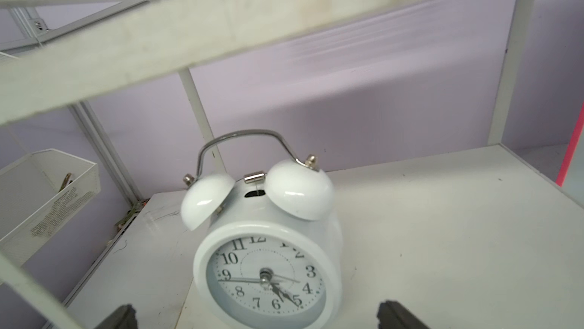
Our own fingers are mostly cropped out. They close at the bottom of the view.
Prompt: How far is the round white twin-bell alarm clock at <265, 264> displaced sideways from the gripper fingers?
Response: right: 0.5 cm

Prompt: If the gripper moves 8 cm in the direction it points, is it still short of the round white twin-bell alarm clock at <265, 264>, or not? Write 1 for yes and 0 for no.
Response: 0

